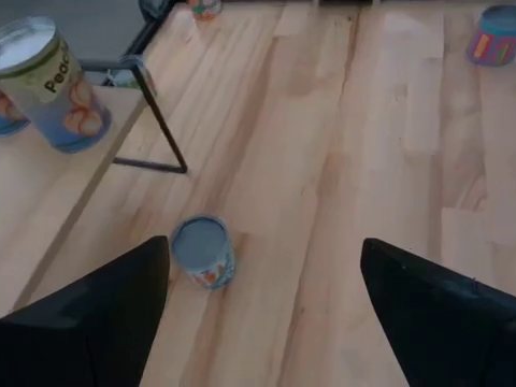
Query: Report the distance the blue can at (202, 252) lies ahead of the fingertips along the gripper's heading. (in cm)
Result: 22.1 centimetres
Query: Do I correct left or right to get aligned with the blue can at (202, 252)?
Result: Left
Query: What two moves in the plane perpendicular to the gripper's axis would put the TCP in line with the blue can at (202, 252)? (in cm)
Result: 4.9 centimetres left, 12.0 centimetres down
